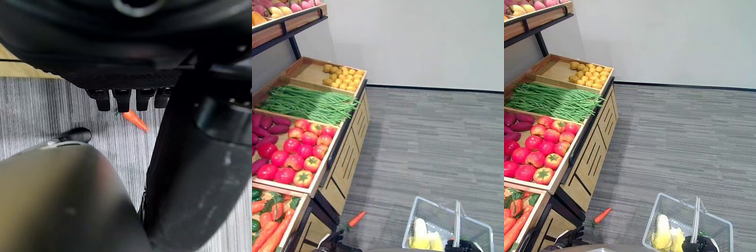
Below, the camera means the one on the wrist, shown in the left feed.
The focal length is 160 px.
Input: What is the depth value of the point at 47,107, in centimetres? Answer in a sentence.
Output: The range from the camera to the point at 47,107 is 60.3 cm.
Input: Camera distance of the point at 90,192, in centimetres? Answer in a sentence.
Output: The picture puts the point at 90,192 at a depth of 9.7 cm.
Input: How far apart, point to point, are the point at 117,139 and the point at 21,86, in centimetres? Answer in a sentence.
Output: Measured point to point, the point at 117,139 and the point at 21,86 are 39.4 cm apart.
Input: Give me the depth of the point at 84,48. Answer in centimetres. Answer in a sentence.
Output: The z-distance from the camera to the point at 84,48 is 4.9 cm.
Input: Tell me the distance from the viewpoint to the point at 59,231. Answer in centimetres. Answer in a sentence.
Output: From where the picture was taken, the point at 59,231 is about 8.6 cm away.
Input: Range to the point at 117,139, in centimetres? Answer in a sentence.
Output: The point at 117,139 lies at roughly 66.1 cm from the camera.
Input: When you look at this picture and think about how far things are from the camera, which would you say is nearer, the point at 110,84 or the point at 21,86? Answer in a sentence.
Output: Of the point at 21,86 and the point at 110,84, the one nearer the lens is the point at 110,84.
